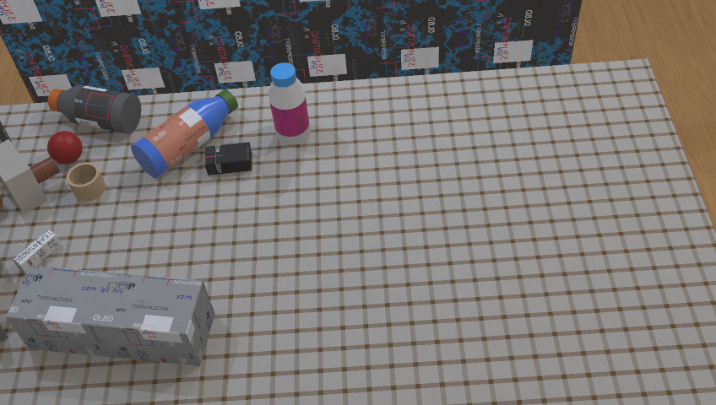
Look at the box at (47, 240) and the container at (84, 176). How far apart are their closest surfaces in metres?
0.062
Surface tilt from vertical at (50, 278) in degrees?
90
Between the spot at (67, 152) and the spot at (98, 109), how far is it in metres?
0.070
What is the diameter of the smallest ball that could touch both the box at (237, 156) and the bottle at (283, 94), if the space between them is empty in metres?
0.039
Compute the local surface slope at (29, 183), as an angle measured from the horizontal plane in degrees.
90
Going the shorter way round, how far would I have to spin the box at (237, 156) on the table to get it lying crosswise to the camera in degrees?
5
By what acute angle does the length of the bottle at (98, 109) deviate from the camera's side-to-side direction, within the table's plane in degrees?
17
